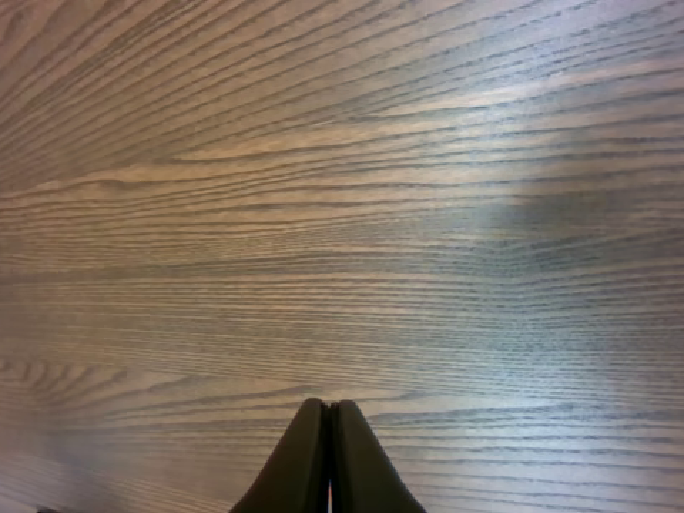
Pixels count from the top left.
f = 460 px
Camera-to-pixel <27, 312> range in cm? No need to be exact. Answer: Approximately 42cm.
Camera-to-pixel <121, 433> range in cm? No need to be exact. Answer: Approximately 42cm.
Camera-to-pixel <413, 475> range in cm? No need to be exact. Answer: Approximately 30cm.
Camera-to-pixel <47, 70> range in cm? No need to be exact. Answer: Approximately 32cm.
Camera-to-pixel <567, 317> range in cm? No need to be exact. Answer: Approximately 23cm.
